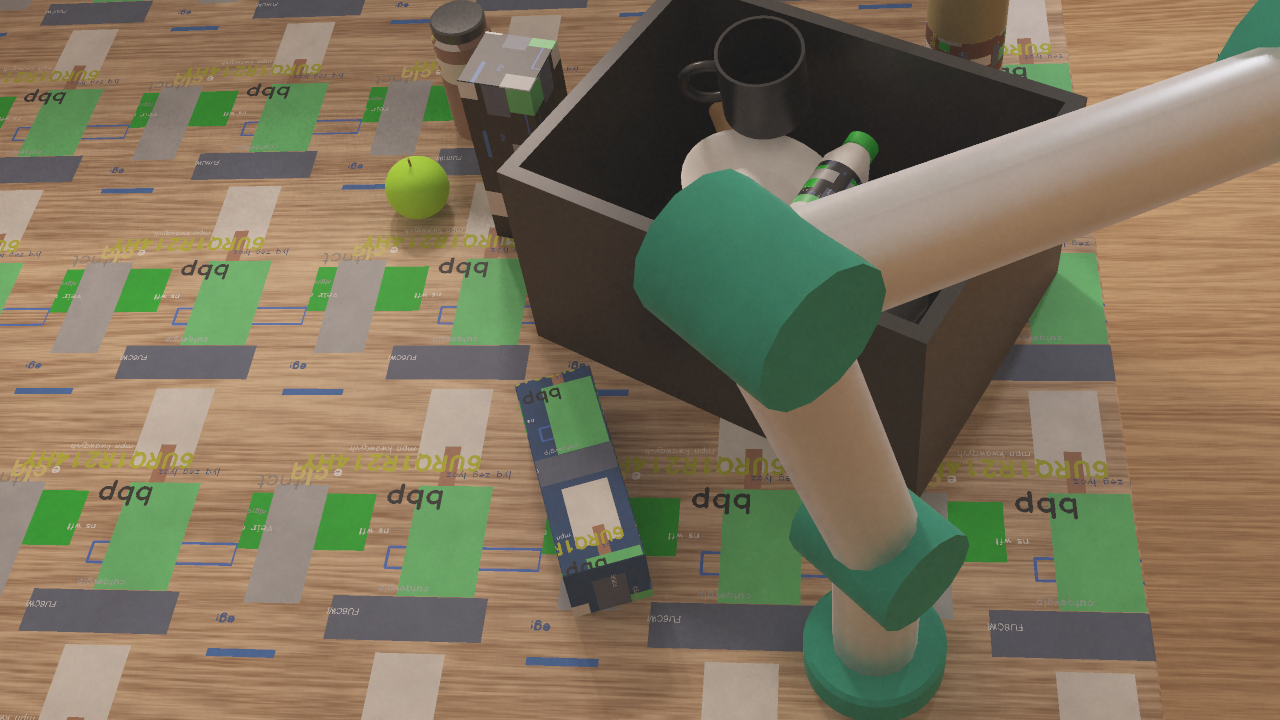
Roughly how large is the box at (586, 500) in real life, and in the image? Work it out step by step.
Physical size ≈ 21.3 cm
Edge pixels: (553, 375), (614, 606)
Apparent size = √((614 − 553)² + (606 − 375)²) = 239 px
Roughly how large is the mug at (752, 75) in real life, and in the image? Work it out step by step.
Physical size ≈ 10.5 cm
Edge pixels: (719, 38), (798, 125)
Apparent size = √((798 − 719)² + (125 − 38)²) = 118 px
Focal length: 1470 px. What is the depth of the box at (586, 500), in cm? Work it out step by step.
Distance = focal length × physical size / apparent size = 1470 × 21.3 / 239 = 131.0 cm
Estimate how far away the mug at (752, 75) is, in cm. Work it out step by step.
Distance = focal length × physical size / apparent size = 1470 × 10.5 / 118 = 130.8 cm
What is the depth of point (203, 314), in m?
1.483
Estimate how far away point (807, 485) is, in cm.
87.0
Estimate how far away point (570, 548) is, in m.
1.186
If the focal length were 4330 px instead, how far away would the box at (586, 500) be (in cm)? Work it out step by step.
Distance = focal length × physical size / apparent size = 4330 × 21.3 / 239 = 385.9 cm
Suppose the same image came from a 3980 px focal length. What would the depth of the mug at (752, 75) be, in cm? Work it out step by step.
Distance = focal length × physical size / apparent size = 3980 × 10.5 / 118 = 354.2 cm
